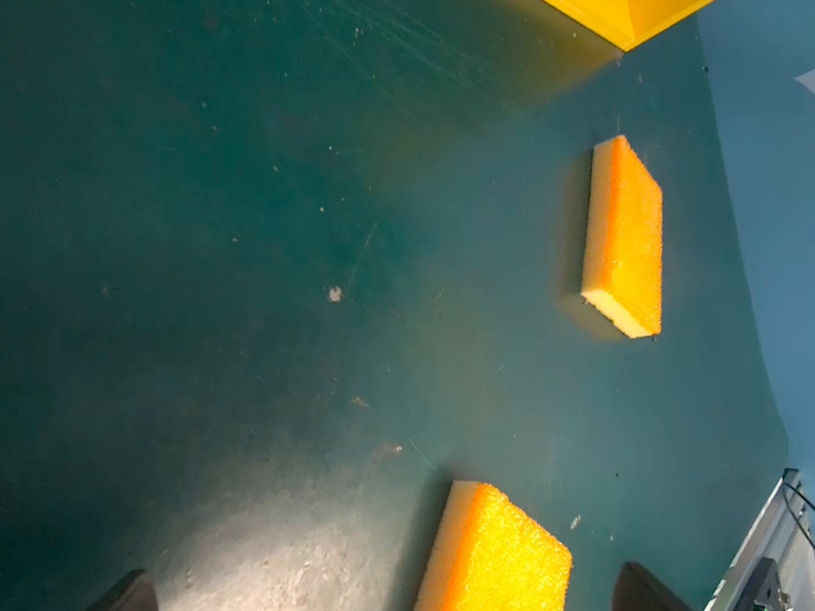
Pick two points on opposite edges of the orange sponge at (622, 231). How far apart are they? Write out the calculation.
Actual size ≈ 12.5 cm
Edges: (621, 330), (623, 136)
Size in pixels = √((623 - 621)² + (330 - 136)²) = 194 px
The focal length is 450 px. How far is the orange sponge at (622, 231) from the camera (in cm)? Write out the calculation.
Depth = focal length × actual size / size in pixels = 450 × 12.5 / 194 = 29.0 cm
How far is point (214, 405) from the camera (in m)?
0.137
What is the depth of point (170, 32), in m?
0.143
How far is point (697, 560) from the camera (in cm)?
35.6
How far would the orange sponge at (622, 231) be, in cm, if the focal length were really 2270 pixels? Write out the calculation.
Depth = focal length × actual size / size in pixels = 2270 × 12.5 / 194 = 146.3 cm
